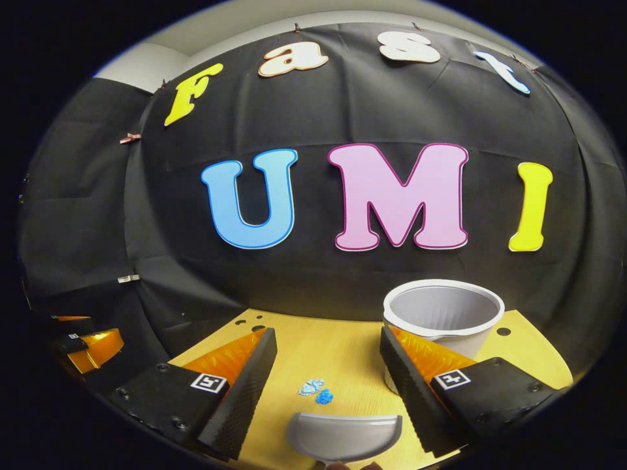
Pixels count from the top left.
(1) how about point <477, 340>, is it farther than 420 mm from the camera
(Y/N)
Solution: N
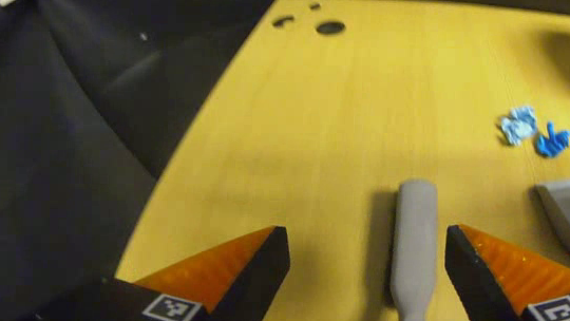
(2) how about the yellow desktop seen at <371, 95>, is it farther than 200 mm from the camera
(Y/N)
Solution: Y
